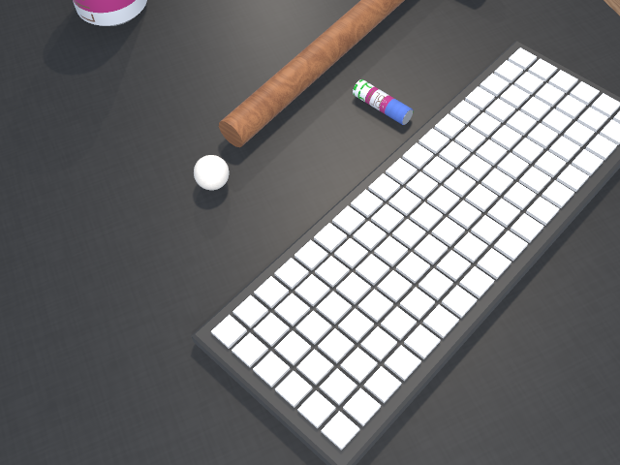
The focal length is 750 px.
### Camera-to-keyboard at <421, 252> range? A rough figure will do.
The camera is separated from the keyboard at <421, 252> by 499 millimetres.

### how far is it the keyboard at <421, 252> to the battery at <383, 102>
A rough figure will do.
The keyboard at <421, 252> and the battery at <383, 102> are 141 millimetres apart.

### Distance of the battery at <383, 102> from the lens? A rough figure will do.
The battery at <383, 102> is at a depth of 580 millimetres.

